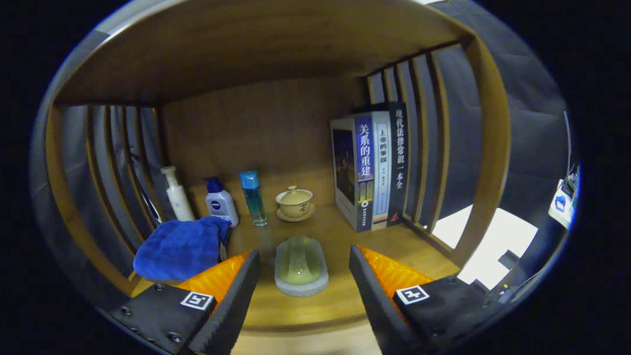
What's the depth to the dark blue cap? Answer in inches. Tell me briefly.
14.7 inches, roughly.
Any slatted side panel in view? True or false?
true
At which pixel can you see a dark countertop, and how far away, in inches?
I can't find the dark countertop in this picture.
